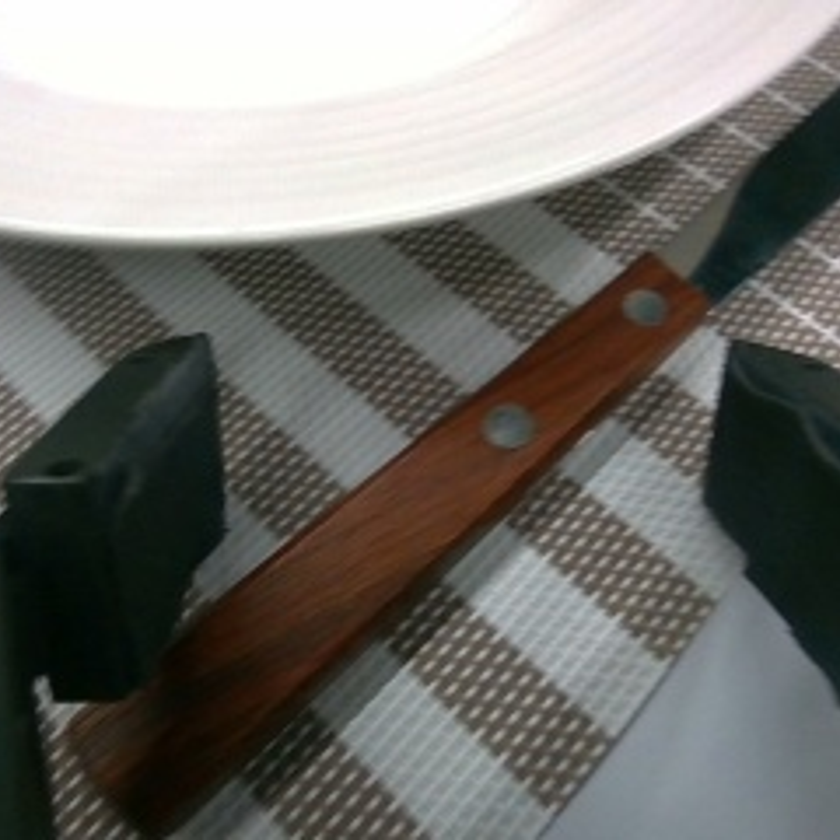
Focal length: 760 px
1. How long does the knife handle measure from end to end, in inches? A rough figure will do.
4
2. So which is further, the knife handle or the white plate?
white plate
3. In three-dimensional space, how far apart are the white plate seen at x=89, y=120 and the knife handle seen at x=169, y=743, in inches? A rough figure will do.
3
